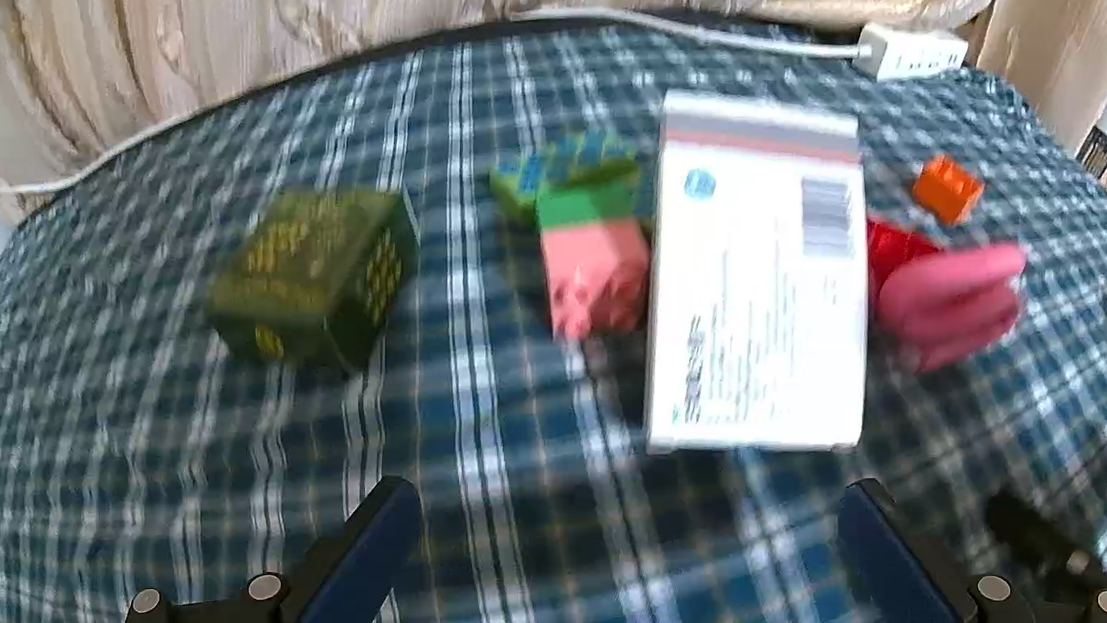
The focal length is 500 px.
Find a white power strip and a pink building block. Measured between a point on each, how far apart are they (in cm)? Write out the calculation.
White power strip: at (900, 56), depth ≈ 33.1 cm
Pink building block: at (596, 264), depth ≈ 14.9 cm
Offset in the image plane ≈ 32.8 cm
Depth offset = 33.1 − 14.9 = 18.2 cm
Distance = √(offset in the image plane² + depth offset²) = √(32.8² + 18.2²) = 37.5 cm
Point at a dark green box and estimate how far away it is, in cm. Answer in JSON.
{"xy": [311, 285], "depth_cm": 13.6}
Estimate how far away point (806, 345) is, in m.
0.13
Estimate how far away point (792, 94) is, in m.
0.30
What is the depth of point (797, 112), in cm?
13.6
